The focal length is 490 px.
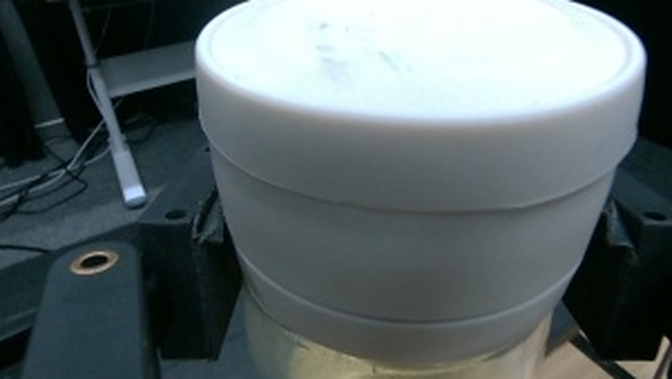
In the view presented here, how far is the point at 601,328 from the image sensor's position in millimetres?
83

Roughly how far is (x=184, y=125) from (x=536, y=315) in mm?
2164

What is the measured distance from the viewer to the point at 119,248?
7.5cm

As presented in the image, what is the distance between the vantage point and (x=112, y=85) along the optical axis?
1.770 m

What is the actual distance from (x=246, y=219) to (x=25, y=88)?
232.1 centimetres

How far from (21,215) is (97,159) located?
35.8cm

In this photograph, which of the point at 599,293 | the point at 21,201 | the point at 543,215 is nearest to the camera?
the point at 543,215

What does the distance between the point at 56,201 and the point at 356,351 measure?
188.7 cm

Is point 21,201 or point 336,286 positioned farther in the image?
point 21,201

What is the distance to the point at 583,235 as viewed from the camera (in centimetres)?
6.8

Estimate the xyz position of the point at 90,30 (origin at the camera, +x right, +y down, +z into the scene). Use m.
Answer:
(-0.976, -0.636, 1.922)

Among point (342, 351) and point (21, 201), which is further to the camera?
point (21, 201)

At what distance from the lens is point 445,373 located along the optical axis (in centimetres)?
7.4

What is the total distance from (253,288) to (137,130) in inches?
85.66

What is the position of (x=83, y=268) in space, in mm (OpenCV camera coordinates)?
(-37, 12, 72)

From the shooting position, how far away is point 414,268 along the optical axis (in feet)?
0.201

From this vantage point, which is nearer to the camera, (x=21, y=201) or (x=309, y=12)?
(x=309, y=12)

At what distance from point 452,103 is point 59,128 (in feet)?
7.651

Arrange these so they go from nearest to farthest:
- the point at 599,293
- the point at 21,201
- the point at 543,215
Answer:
the point at 543,215 → the point at 599,293 → the point at 21,201

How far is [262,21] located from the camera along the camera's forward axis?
0.075 m

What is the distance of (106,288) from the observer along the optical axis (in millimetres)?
66

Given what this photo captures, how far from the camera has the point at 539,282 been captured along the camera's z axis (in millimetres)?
68

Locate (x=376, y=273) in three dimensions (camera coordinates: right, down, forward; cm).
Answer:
(0.5, 1.1, 6.3)
